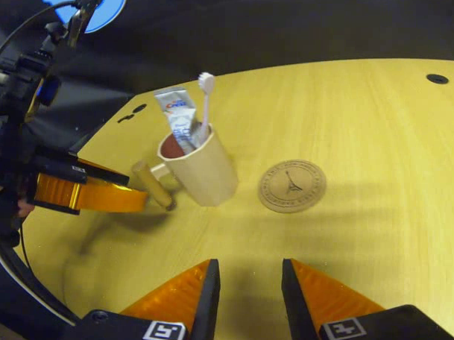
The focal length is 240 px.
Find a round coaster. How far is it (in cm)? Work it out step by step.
Location: (291, 189)
Endpoints: (259, 186), (325, 186)
Span in the image = 325 - 259 = 66 px
Physical span ~ 8.5 cm
Depth = focal length * physical span / span in the image = 240 * 8.5 / 66 = 30.9 cm
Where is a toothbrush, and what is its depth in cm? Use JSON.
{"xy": [205, 79], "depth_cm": 22.3}
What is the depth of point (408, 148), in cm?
26.6
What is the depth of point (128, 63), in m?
0.657
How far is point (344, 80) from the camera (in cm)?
45.8
